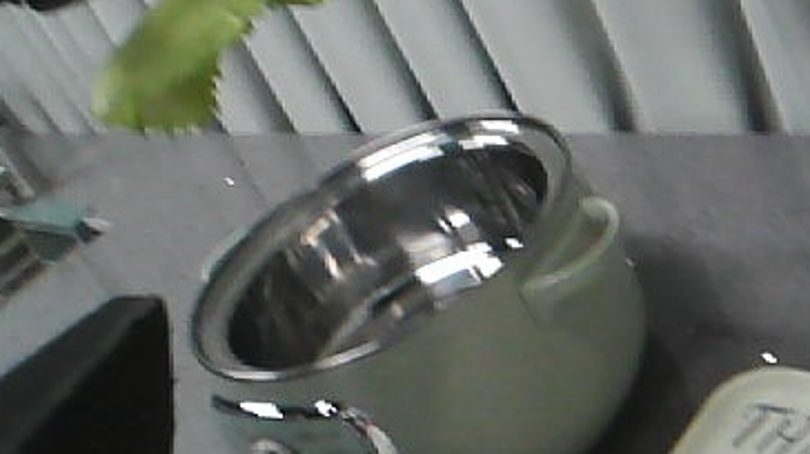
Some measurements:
[INFO] the leaf at pixel <159, 79> distance from fingertips: 27.3 cm
